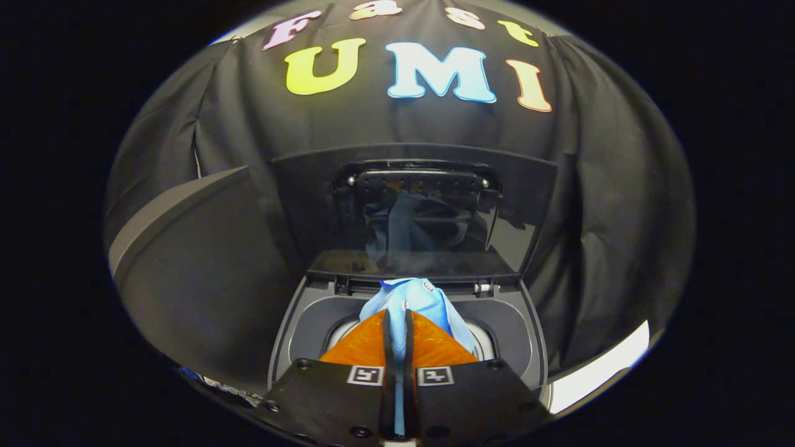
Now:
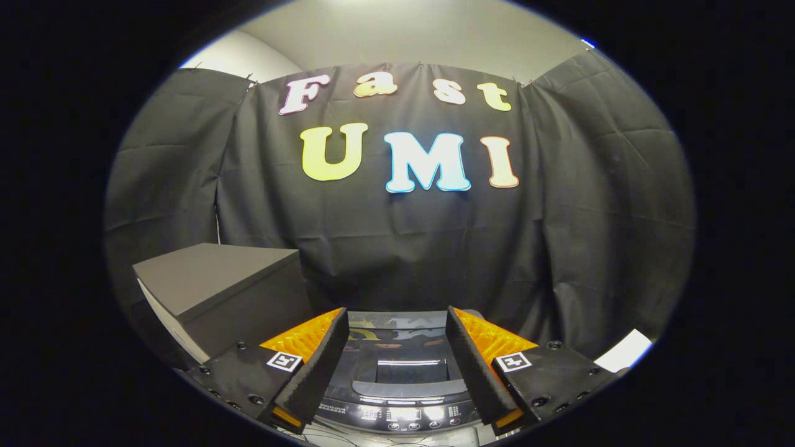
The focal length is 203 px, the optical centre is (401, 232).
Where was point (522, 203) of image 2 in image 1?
[553, 134]
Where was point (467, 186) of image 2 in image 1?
[492, 99]
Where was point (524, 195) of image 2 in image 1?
[556, 127]
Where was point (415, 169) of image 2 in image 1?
[426, 75]
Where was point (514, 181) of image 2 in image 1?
[547, 107]
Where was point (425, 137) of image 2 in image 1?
[437, 48]
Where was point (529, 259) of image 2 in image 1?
[556, 198]
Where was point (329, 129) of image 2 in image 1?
[319, 48]
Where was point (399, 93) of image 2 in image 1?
[404, 14]
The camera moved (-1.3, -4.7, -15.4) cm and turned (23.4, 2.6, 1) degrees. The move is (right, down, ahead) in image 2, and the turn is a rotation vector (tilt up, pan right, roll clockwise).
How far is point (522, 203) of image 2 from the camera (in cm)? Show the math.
Match in image 1: (553, 134)
Lens distortion: too large to triangulate
Estimated depth ≈ 84.0 cm
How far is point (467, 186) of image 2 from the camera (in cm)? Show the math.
Match in image 1: (492, 99)
Lens distortion: too large to triangulate
Estimated depth ≈ 81.0 cm
